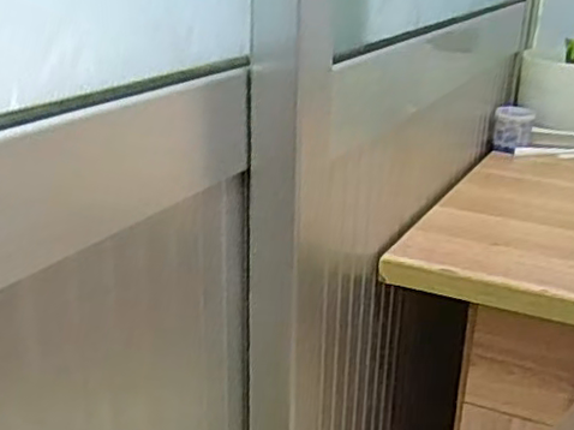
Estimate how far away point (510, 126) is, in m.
1.019
